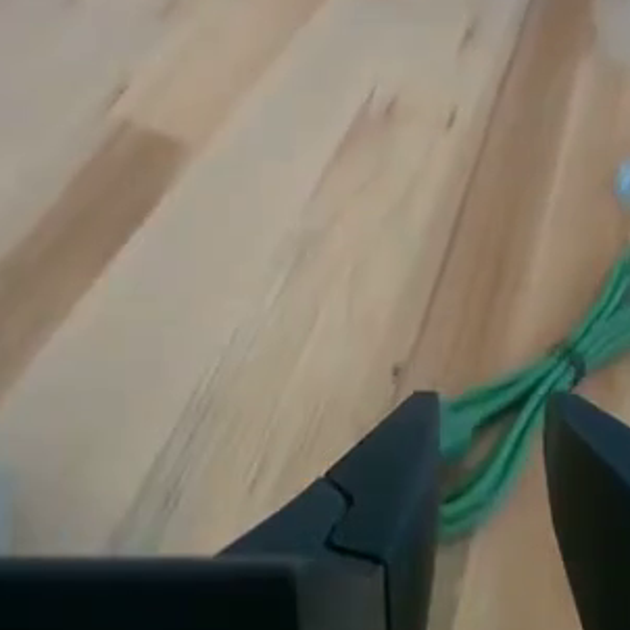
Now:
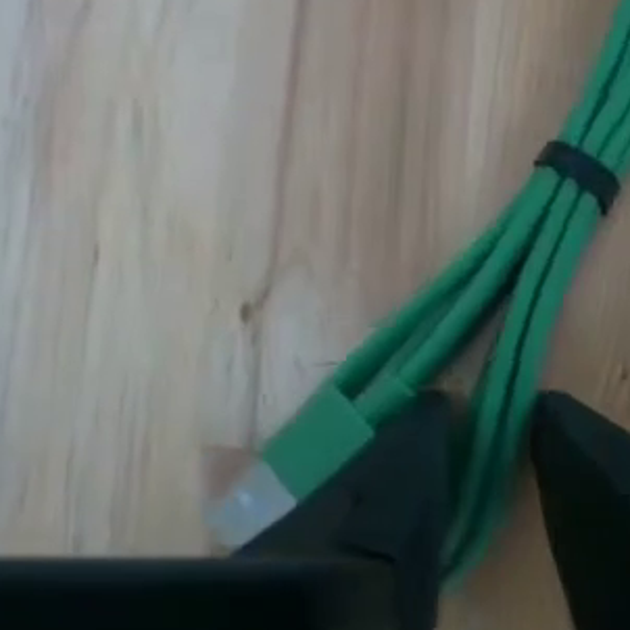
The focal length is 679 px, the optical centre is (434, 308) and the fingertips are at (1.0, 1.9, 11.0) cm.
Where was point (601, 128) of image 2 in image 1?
[585, 342]
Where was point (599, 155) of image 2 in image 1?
[583, 353]
